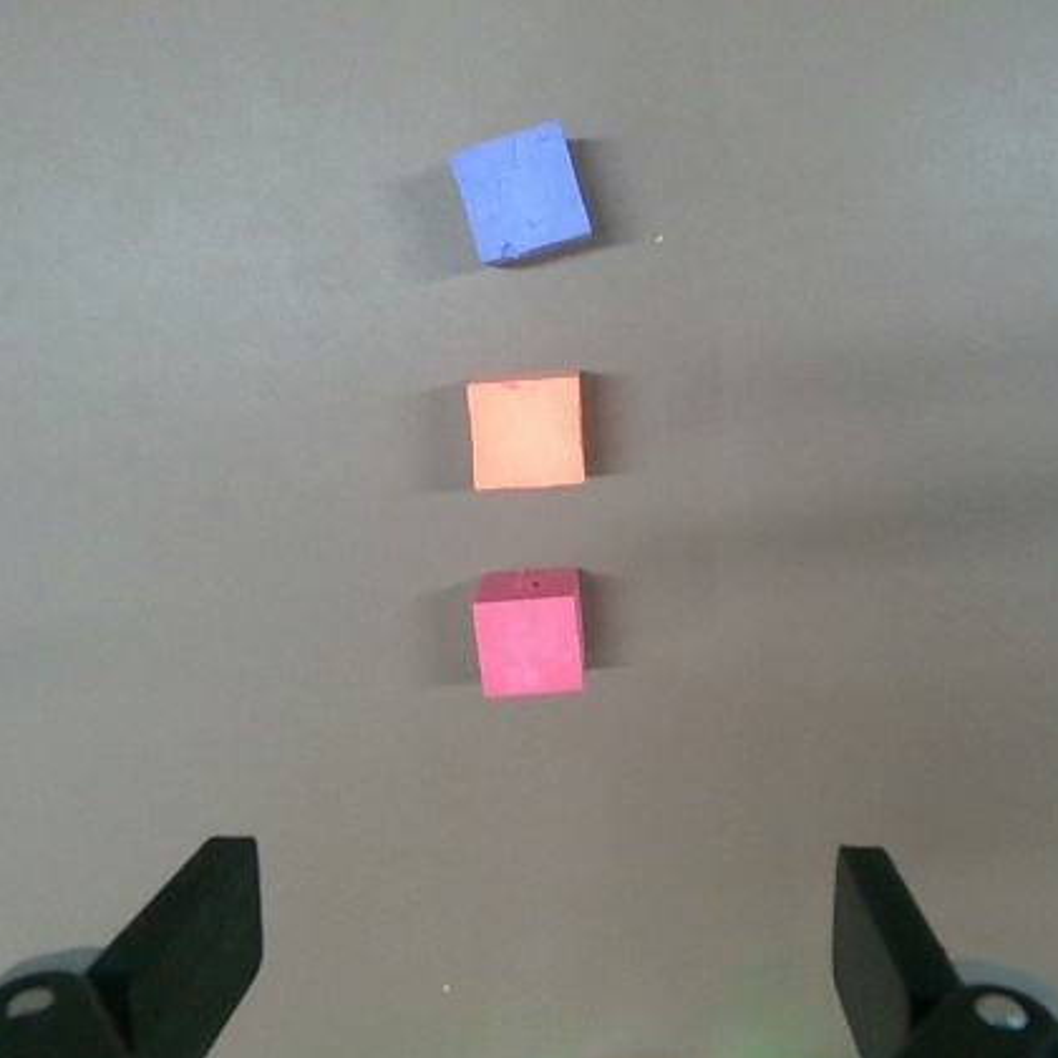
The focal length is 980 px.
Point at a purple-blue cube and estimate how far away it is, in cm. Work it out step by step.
Location: (515, 180)
Edges: (504, 138), (540, 253)
Apparent size = √((540 − 504)² + (253 − 138)²) = 121 px
Actual size ≈ 6.2 cm
Depth = focal length × actual size / apparent size = 980 × 6.2 / 121 = 50.2 cm
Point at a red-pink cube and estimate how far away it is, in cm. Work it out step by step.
Location: (527, 610)
Edges: (524, 570), (534, 693)
Apparent size = √((534 − 524)² + (693 − 570)²) = 123 px
Actual size ≈ 7.7 cm
Depth = focal length × actual size / apparent size = 980 × 7.7 / 123 = 61.3 cm
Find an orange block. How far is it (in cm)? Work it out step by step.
Location: (520, 419)
Edges: (523, 380), (532, 488)
Apparent size = √((532 − 523)² + (488 − 380)²) = 108 px
Actual size ≈ 6.0 cm
Depth = focal length × actual size / apparent size = 980 × 6.0 / 108 = 54.4 cm
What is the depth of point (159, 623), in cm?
63.0
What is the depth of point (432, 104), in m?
0.559
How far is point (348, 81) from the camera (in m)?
0.555
